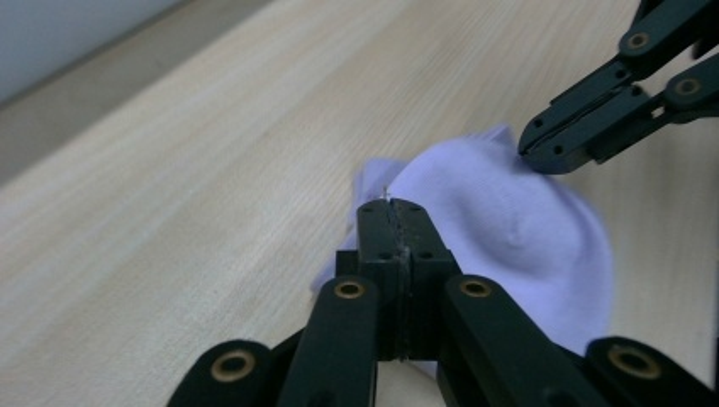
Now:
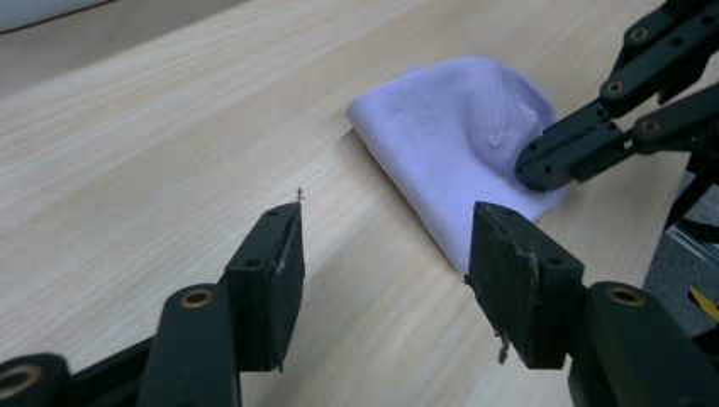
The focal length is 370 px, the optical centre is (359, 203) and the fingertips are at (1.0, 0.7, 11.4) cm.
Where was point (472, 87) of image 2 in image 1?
[456, 183]
